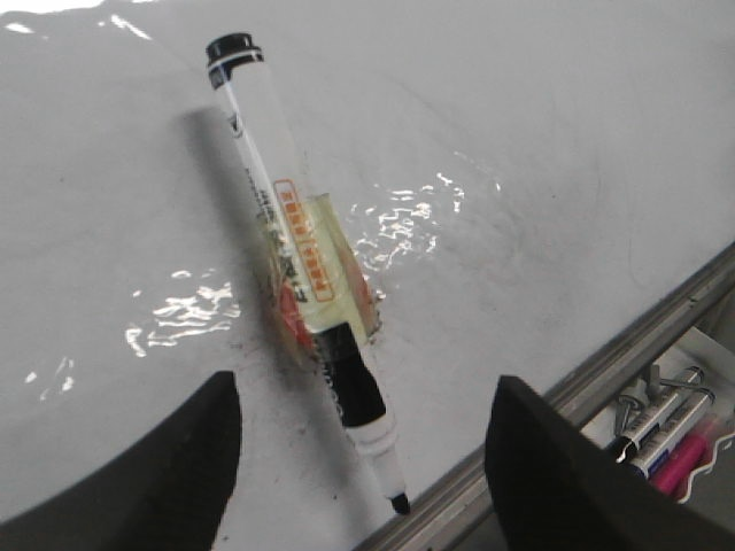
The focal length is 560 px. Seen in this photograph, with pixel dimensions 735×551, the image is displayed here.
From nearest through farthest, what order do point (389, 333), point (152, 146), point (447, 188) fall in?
1. point (152, 146)
2. point (389, 333)
3. point (447, 188)

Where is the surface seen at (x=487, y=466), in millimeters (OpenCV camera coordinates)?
(24, 43, 113)

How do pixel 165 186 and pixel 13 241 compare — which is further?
pixel 165 186

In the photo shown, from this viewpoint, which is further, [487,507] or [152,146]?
[487,507]

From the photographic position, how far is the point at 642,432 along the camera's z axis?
419 millimetres

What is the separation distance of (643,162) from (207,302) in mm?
240

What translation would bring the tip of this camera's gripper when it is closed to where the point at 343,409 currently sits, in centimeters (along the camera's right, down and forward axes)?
(-0.6, 1.0, 3.8)

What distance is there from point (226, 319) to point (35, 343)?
4.7 centimetres

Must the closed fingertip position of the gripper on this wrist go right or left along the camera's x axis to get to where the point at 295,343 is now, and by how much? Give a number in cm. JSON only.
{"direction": "left", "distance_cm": 2.1}

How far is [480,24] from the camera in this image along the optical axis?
239 millimetres

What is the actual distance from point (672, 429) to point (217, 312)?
395mm

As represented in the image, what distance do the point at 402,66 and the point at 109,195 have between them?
11.6cm

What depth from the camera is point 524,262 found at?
0.234 m

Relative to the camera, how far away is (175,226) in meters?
0.157

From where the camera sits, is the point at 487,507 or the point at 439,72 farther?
the point at 439,72

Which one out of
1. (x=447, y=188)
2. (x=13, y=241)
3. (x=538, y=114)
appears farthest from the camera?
(x=538, y=114)

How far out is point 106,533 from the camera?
62 mm

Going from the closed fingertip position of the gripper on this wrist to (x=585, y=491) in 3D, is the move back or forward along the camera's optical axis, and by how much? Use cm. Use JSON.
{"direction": "back", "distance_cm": 4.2}

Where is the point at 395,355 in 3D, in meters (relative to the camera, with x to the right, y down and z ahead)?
(0.009, 0.035, 0.193)

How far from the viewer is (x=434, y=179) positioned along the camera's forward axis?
213 millimetres

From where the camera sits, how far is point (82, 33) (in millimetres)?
150

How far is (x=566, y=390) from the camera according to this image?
23.5 centimetres

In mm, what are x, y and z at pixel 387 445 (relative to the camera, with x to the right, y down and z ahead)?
(5, 54, 160)

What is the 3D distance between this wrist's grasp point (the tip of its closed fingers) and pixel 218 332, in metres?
0.061

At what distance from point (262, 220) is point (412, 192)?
0.061 m

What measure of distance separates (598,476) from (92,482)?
67 millimetres

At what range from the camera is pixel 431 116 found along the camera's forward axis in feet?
0.708
